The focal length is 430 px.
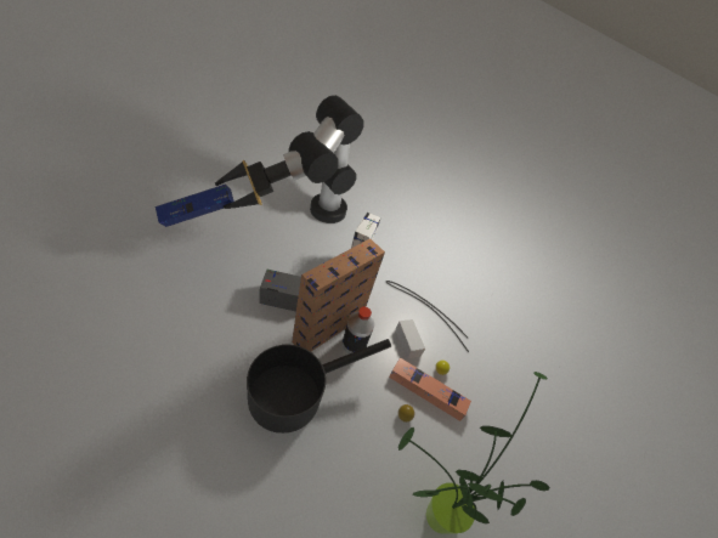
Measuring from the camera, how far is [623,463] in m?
1.065

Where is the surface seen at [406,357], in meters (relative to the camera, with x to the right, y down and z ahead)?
(0.124, 0.233, 1.141)

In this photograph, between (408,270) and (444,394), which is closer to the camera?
(444,394)

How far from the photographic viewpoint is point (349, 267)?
945 mm

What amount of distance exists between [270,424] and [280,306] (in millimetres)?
332

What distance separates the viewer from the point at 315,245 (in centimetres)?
134.2

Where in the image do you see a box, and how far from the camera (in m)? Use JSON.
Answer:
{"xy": [334, 294], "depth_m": 0.961}

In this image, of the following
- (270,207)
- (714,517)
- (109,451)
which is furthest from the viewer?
(270,207)

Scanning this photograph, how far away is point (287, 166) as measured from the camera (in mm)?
1115

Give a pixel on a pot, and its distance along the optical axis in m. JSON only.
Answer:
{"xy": [293, 384], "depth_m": 1.030}

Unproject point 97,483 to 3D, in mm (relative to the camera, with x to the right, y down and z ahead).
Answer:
(-497, 409, 829)

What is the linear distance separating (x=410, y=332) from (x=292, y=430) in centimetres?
38.9

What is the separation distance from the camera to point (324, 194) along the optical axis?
1367mm

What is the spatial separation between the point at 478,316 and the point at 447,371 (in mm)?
247

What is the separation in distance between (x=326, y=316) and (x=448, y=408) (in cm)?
37.1

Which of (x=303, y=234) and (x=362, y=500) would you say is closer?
(x=362, y=500)

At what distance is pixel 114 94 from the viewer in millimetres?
1661

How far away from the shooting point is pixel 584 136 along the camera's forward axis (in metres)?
2.205

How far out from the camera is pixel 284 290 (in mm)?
1121
